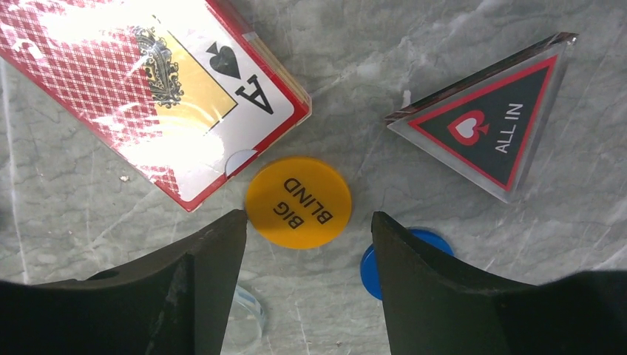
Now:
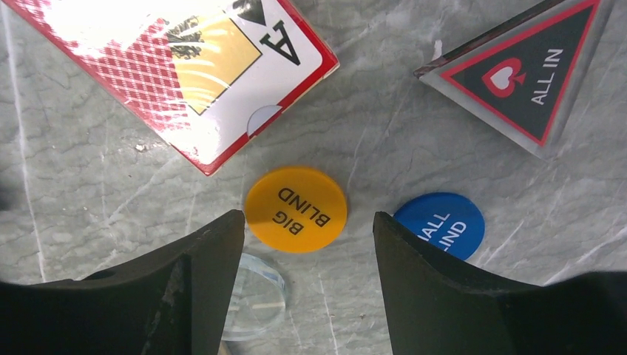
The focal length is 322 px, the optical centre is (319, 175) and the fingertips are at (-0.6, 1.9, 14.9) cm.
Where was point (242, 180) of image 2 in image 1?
[221, 211]
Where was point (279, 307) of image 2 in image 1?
[256, 333]
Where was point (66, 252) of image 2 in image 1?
[51, 273]
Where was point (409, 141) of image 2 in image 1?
[381, 181]
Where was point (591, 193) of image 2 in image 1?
[559, 234]
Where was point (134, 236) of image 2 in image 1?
[116, 259]
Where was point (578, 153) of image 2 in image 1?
[544, 197]
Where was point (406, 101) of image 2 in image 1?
[377, 144]
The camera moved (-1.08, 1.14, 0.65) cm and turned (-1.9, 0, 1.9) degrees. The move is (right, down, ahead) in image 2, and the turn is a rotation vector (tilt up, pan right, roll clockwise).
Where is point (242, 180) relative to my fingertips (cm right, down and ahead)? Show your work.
In image 1: (221, 211)
Lens distortion: small
Without the rotation = (221, 211) rotated by (1.9, 0, -1.9) degrees = (222, 203)
Shift in y = 203 − 180 = 23 px
Pixels from centre = 203 − 175 = 28 px
Depth = (focal length × move down − pixels from centre × move ahead) ÷ shift = (322 × 1.14 − 28 × 0.65) ÷ 23 = (367.08 − 18.2) ÷ 23 = 348.88 ÷ 23 = 15.2 cm
Right of the camera = (x − centre x) × depth ÷ focal length = (242 − 319) × 15.2 ÷ 322 = -3.6 cm
Down from the camera = (y − centre y) × depth ÷ focal length = (180 − 175) × 15.2 ÷ 322 = 0.2 cm
From the fingertips = (right, down, depth) − fingertips = (-3.6, 0.2, 15.2) − (-0.6, 1.9, 14.9) = (-3.0, -1.7, 0.3) cm
Would closing now pinch that exact spot? maybe
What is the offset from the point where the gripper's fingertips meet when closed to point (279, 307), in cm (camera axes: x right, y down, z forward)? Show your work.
In image 1: (256, 333)
Lens distortion: small
Without the rotation = (256, 333) rotated by (1.9, 0, -1.9) degrees = (262, 322)
Shift in x = 262 − 279 = -17 px
Pixels from centre = 262 − 319 = -57 px
Depth = (focal length × move right − pixels from centre × move ahead) ÷ shift = (322 × (-1.08) − (-57) × 0.65) ÷ (-17) = (-347.76 − (-37.05)) ÷ (-17) = -310.71 ÷ (-17) = 18.3 cm
Right of the camera = (x − centre x) × depth ÷ focal length = (279 − 319) × 18.3 ÷ 322 = -2.3 cm
Down from the camera = (y − centre y) × depth ÷ focal length = (307 − 175) × 18.3 ÷ 322 = 7.5 cm
From the fingertips = (right, down, depth) − fingertips = (-2.3, 7.5, 18.3) − (-0.6, 1.9, 14.9) = (-1.7, 5.6, 3.4) cm
Would closing now pinch that exact spot? no
